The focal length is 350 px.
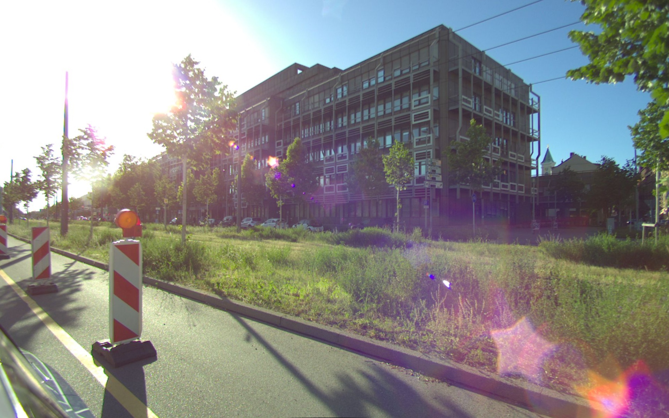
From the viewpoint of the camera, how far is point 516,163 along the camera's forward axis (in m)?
45.2

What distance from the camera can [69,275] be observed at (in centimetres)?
880

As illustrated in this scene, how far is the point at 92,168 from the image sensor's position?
16575 millimetres

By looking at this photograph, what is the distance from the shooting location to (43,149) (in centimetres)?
2423

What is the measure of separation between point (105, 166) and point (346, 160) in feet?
110

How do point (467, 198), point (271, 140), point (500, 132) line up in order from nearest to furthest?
1. point (467, 198)
2. point (500, 132)
3. point (271, 140)

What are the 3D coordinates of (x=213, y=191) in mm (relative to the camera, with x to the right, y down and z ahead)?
(-10867, -1535, 32693)

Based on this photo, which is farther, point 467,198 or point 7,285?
point 467,198

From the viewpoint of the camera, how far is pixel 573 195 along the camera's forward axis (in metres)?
48.9

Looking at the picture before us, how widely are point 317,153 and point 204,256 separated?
43428mm

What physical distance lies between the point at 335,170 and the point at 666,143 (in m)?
37.0

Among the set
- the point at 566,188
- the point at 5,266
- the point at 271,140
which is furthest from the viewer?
the point at 271,140

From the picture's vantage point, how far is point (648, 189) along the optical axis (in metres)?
26.7

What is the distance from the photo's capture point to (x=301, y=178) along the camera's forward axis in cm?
3985

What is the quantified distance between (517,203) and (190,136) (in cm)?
4519

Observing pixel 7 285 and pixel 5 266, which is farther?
pixel 5 266

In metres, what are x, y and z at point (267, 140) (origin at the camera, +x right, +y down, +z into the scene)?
(-10.34, -10.86, 57.68)

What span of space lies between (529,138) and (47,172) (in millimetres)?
54195

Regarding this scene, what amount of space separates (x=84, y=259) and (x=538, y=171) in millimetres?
54913

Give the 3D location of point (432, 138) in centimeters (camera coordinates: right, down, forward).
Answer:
(1058, -686, 3562)

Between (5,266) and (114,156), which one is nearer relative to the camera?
(5,266)

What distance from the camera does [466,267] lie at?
22.7 ft

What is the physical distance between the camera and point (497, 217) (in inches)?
1732
